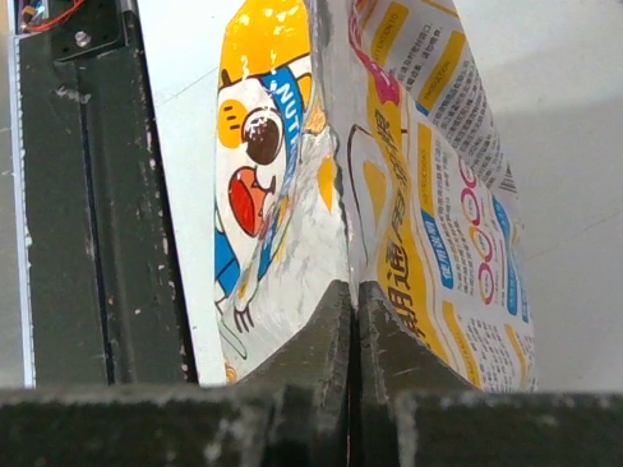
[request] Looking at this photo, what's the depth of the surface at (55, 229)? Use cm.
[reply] Around 48.1cm.
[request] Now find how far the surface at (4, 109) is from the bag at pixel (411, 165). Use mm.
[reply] Around 473mm.
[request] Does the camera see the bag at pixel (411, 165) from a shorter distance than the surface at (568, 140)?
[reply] Yep.
